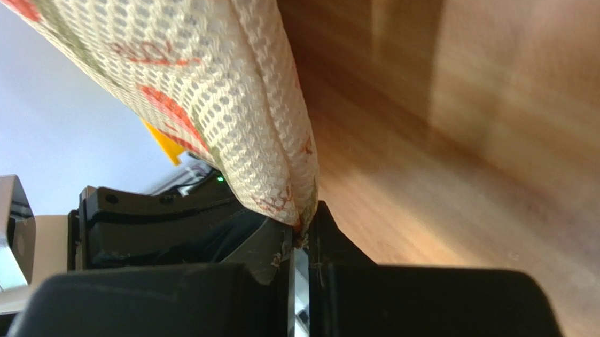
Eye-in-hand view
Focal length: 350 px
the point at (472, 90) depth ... 8.0 cm.
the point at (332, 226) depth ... 10.6 cm.
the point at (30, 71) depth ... 54.3 cm.
